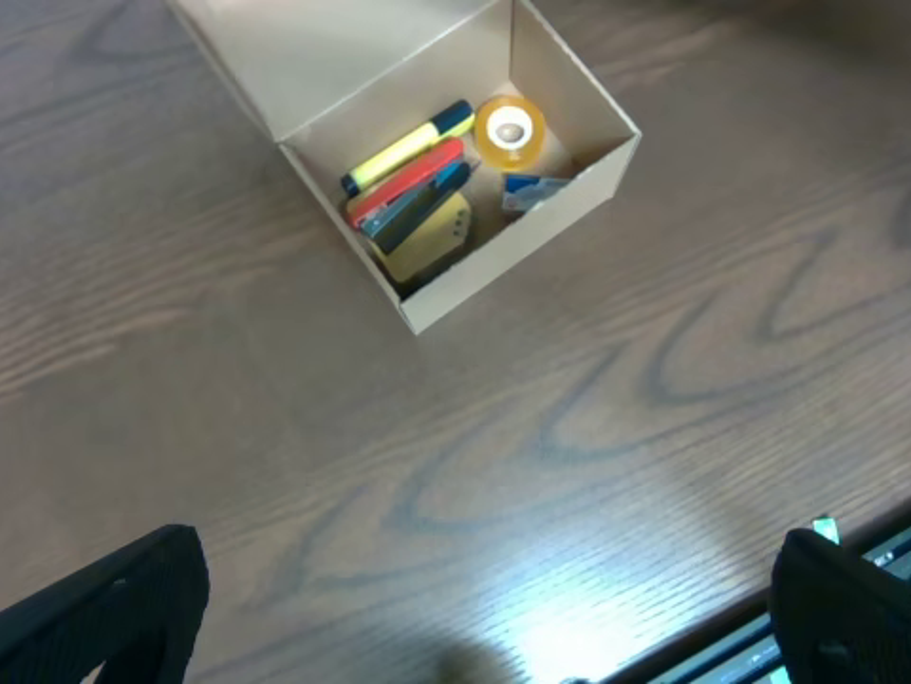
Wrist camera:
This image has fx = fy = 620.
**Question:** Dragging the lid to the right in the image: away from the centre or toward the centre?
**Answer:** toward the centre

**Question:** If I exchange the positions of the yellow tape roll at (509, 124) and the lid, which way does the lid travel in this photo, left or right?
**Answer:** right

